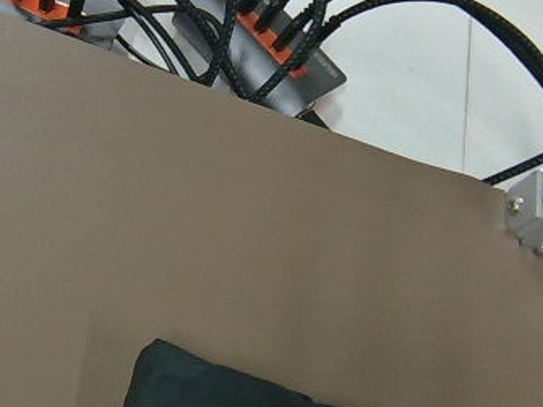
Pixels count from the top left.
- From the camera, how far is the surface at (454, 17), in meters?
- That's 0.566 m.
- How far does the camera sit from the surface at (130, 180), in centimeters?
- I'd estimate 32.3 cm.
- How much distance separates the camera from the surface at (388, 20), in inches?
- I'd say 21.2 in.
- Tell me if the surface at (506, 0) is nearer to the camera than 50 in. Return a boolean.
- True
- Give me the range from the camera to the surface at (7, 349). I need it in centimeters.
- Looks like 27.3 cm.
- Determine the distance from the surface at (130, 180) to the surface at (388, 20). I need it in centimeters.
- Around 28.3 cm, point to point.
